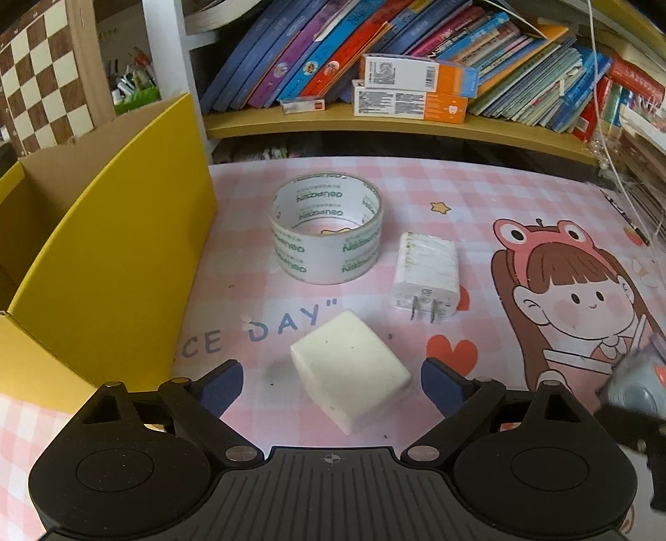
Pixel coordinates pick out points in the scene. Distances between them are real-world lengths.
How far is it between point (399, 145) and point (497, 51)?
23.1cm

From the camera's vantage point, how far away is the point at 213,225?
10.40 inches

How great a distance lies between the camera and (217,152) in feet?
1.26

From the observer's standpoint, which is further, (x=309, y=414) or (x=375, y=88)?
(x=375, y=88)

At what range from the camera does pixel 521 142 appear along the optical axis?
33.7 centimetres

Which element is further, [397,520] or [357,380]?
[357,380]

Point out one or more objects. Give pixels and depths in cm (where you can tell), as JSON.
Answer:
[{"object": "tape roll", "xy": [327, 233]}, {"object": "white foam block", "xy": [352, 371], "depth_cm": 14.4}, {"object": "white charger", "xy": [425, 277], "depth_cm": 18.6}, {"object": "yellow cardboard box", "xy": [125, 266], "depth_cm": 12.9}, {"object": "pink checked table", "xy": [479, 183], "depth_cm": 31.2}]

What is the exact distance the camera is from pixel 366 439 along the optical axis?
0.485ft

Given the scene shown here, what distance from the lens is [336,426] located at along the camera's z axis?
15.3cm

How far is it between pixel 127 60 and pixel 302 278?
575 mm

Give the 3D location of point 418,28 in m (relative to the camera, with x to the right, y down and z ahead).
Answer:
(0.109, -0.335, 0.286)

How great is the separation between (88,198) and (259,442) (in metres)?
0.14

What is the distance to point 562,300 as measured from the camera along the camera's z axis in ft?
0.67

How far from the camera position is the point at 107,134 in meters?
0.20

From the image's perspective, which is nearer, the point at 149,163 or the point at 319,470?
the point at 319,470

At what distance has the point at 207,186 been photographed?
24.8 centimetres

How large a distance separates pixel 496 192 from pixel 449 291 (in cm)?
19.6

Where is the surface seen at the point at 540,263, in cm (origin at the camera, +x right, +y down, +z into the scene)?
(18.2, -2.2, 23.0)
